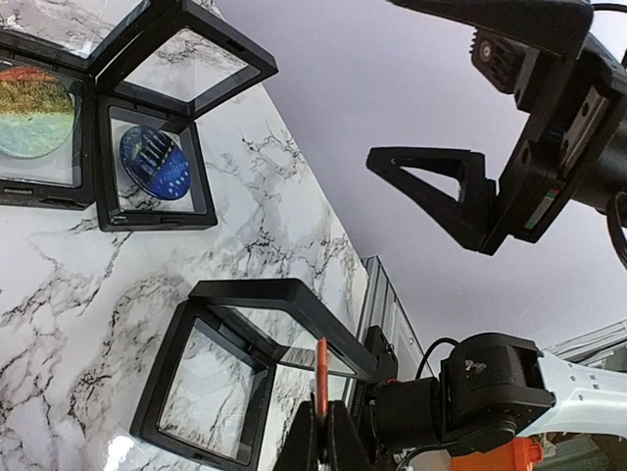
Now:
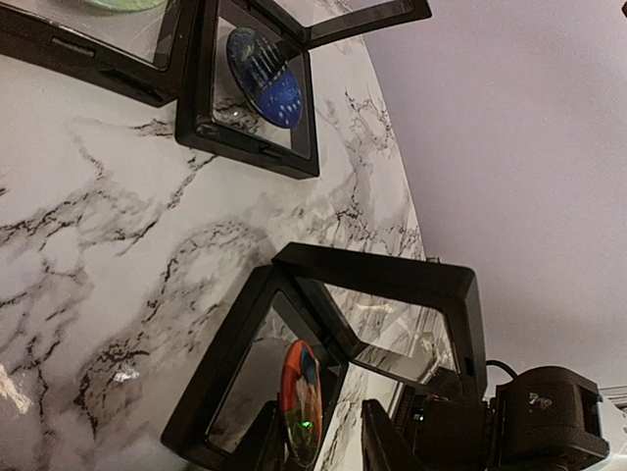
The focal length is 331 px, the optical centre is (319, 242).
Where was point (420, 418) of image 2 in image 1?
[374, 403]
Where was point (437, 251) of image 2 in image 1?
[373, 251]
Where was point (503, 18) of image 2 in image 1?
[384, 26]
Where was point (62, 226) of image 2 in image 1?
[40, 305]
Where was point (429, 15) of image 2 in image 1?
[276, 71]
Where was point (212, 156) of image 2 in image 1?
[128, 233]
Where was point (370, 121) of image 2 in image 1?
[273, 155]
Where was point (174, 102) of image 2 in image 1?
[94, 203]
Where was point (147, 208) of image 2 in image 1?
[91, 281]
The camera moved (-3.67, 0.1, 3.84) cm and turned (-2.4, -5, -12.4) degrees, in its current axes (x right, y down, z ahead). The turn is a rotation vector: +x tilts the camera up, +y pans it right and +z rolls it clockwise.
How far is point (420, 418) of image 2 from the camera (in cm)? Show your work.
Same point in image 1: (374, 403)
Lens distortion: too large to triangulate
Depth by eye ≈ 21.5 cm
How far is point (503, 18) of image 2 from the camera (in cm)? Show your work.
Same point in image 1: (384, 26)
Lens distortion: too large to triangulate
Depth by eye ≈ 23.8 cm
